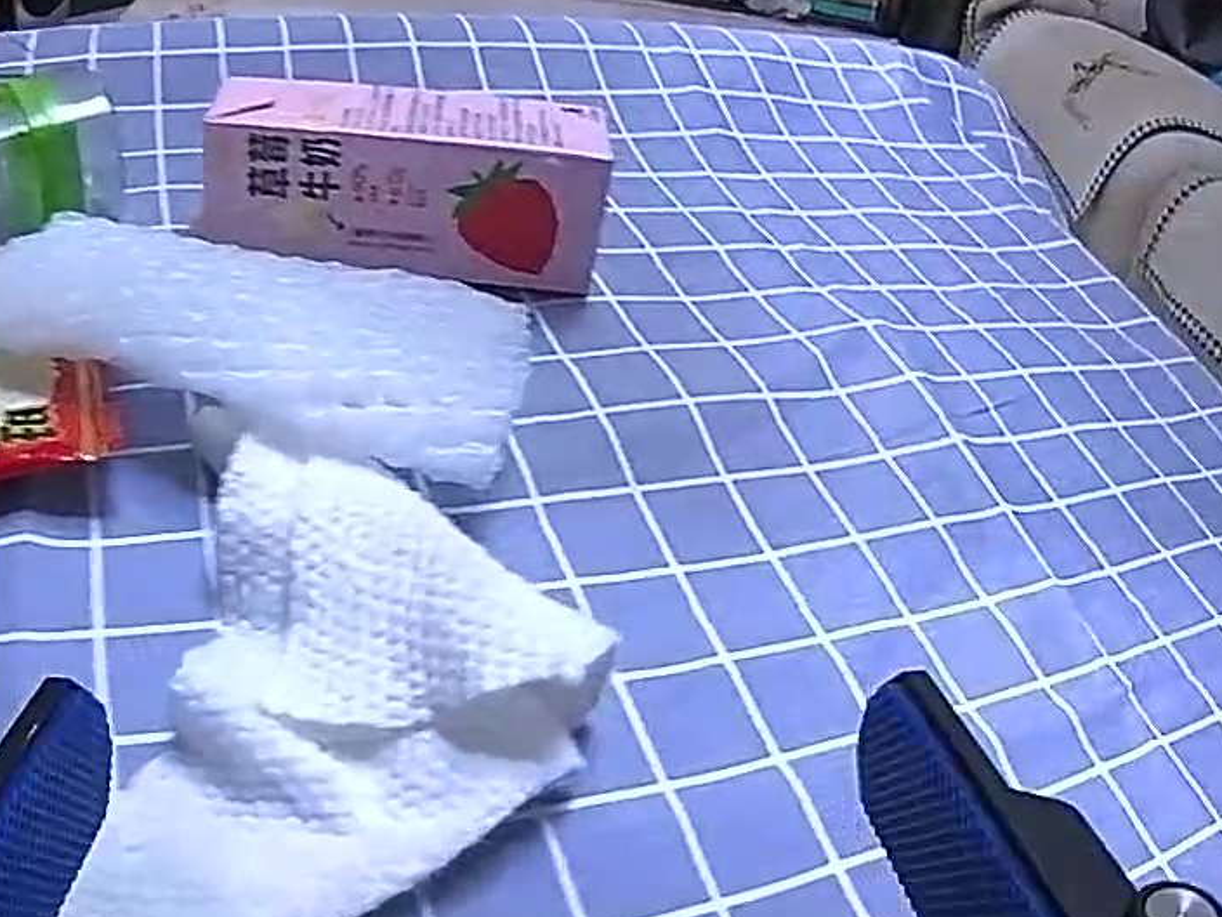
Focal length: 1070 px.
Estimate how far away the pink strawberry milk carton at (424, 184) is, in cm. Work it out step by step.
Actual span ≈ 11.8 cm
Endpoints: (203, 158), (604, 206)
Span in pixels = √((604 - 203)² + (206 - 158)²) = 404 px
Depth = focal length · actual span / span in pixels = 1070 · 11.8 / 404 = 31.3 cm
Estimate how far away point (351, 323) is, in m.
0.248
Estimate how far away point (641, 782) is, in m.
0.197
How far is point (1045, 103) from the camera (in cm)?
166.6
